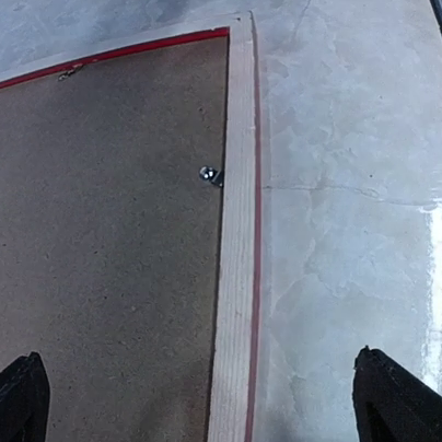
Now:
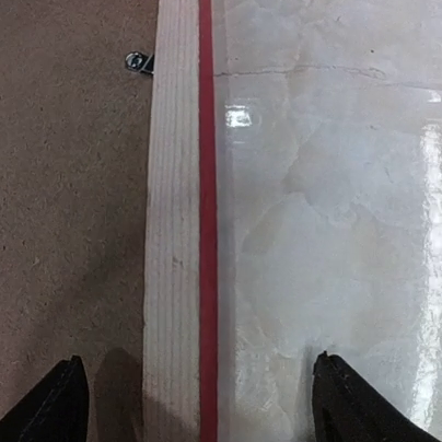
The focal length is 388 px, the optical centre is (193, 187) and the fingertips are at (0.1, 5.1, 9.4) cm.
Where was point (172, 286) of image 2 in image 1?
[234, 328]
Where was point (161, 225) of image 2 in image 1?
[228, 291]
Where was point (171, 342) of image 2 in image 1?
[232, 361]
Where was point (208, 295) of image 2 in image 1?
[255, 335]
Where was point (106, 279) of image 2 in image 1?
[186, 323]
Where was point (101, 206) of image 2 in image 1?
[183, 275]
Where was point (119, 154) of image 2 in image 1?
[196, 241]
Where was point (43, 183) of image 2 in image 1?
[138, 254]
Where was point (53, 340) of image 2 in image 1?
[143, 363]
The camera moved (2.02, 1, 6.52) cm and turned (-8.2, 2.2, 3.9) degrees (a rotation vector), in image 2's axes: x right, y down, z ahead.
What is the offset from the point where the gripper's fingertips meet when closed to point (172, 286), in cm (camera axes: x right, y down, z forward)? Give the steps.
Same point in image 1: (234, 328)
Lens distortion: small
With the camera's turn undone = (234, 328) rotated by (8.2, -2.2, -3.9) degrees = (225, 265)
Parallax in x = 225 − 172 = 53 px
Pixels from centre = 225 − 193 = 32 px
Depth = (focal length × move right − pixels from centre × move ahead) / parallax = (388 × 2.02 − 32 × 6.52) / 53 = (783.76 − 208.64) / 53 = 575.12 / 53 = 10.9 cm
Right of the camera = (x − centre x) × depth / focal length = (172 − 193) × 10.9 / 388 = -0.6 cm
Down from the camera = (y − centre y) × depth / focal length = (286 − 187) × 10.9 / 388 = 2.8 cm
From the fingertips = (right, down, depth) − fingertips = (-0.6, 2.8, 10.9) − (0.1, 5.1, 9.4) = (-0.7, -2.3, 1.5) cm
Between the fingers? no
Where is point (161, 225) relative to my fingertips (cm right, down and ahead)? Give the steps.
Same point in image 1: (228, 291)
Lens distortion: small
With the camera's turn undone = (228, 291) rotated by (8.2, -2.2, -3.9) degrees = (217, 231)
Parallax in x = 217 − 161 = 56 px
Pixels from centre = 217 − 193 = 24 px
Depth = (focal length × move right − pixels from centre × move ahead) / parallax = (388 × 2.02 − 24 × 6.52) / 56 = (783.76 − 156.48) / 56 = 627.28 / 56 = 11.2 cm
Right of the camera = (x − centre x) × depth / focal length = (161 − 193) × 11.2 / 388 = -0.9 cm
Down from the camera = (y − centre y) × depth / focal length = (225 − 187) × 11.2 / 388 = 1.1 cm
From the fingertips = (right, down, depth) − fingertips = (-0.9, 1.1, 11.2) − (0.1, 5.1, 9.4) = (-1.0, -4.0, 1.8) cm
Between the fingers? no
